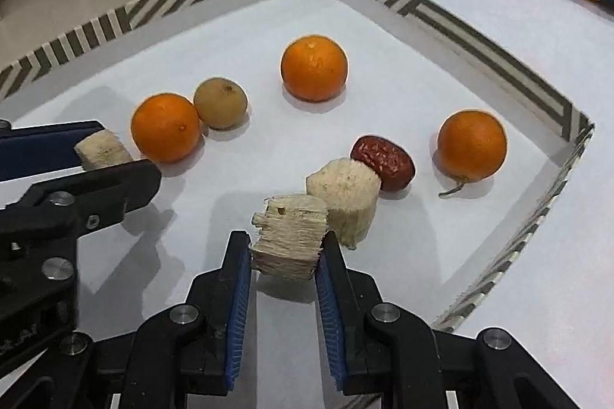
The brown fruit at (221, 103) less wide than 0.5 inches?
(A) No (B) Yes
-> A
How wide is the round orange-brown fruit at (313, 65), for grasping purposes?
(A) 0.9 inches (B) 1.3 inches
-> B
Depth reading at the brown fruit at (221, 103)?
(A) 10.5 inches (B) 6.4 inches (C) 17.4 inches
-> B
What distance is there between the brown fruit at (221, 103) and the round orange-brown fruit at (313, 65)?
(A) 7.8 inches (B) 0.9 inches (C) 3.8 inches (D) 1.9 inches
-> D
